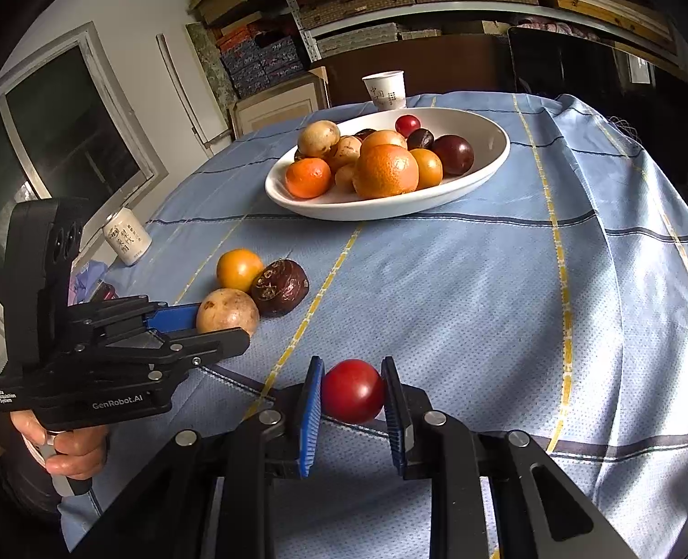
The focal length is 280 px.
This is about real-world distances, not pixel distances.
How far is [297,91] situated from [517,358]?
1.482 m

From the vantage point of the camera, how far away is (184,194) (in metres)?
0.492

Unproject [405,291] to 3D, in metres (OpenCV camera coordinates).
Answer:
(0.039, 0.007, 0.173)

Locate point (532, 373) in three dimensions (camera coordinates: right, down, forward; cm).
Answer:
(9.0, 4.4, 10.6)

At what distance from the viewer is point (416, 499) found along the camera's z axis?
86mm

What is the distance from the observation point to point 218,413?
14.8cm

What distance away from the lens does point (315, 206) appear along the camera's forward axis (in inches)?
7.88

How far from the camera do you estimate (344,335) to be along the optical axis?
0.164 metres

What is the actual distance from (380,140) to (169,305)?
0.255m

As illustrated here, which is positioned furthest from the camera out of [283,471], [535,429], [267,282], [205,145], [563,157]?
[205,145]

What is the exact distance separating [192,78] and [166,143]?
0.431 meters

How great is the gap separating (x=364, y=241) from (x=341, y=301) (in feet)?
0.189

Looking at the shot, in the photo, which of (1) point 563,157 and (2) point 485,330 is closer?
(2) point 485,330

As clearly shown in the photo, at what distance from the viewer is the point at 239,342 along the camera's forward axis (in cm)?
16.0

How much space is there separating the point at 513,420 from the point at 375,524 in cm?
7.4

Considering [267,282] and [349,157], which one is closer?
[267,282]

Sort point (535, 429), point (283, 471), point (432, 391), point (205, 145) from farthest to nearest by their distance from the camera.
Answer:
point (205, 145) > point (432, 391) > point (535, 429) > point (283, 471)

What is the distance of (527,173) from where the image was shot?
0.718 feet

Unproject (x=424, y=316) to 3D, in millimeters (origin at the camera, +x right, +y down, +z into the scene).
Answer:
(46, 21, 155)

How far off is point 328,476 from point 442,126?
37.4 centimetres

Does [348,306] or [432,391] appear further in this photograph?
[348,306]

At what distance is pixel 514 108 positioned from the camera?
35.8 cm

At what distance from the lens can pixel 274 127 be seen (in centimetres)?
63.6
